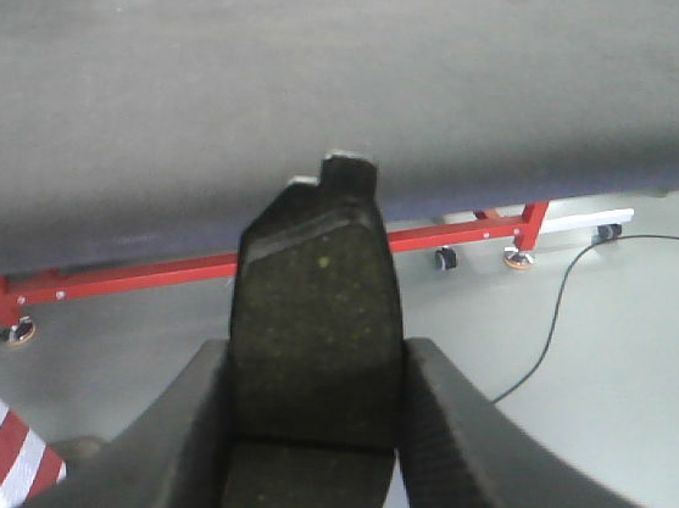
The surface at 200,59 is how far from the camera? (in cm) 72 cm.
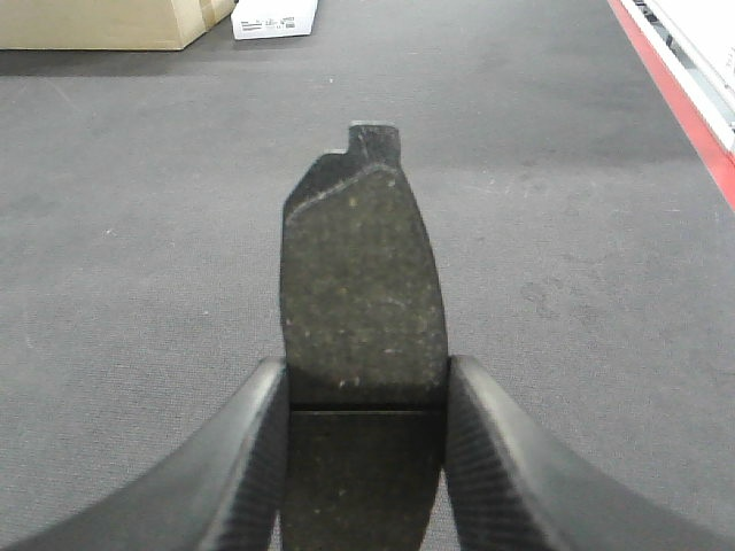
The surface at 270,425 is how far from the camera? (in cm) 10 cm.
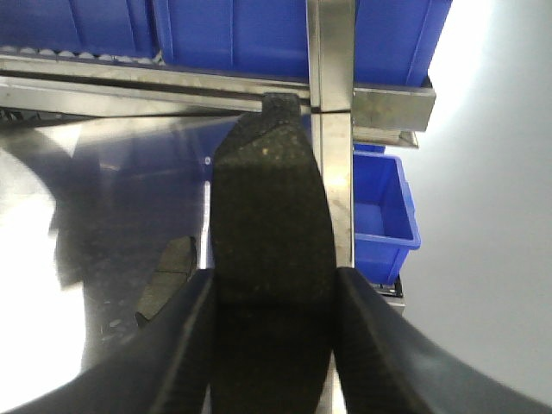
The surface at 199,358 is how far from the camera? (in cm) 9 cm.
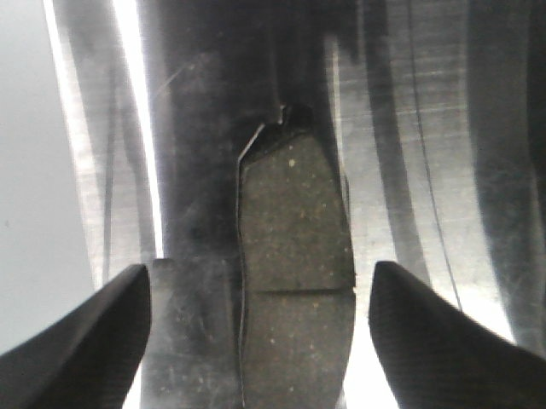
The surface at 239,159 is how far from the camera? (in cm) 13 cm.
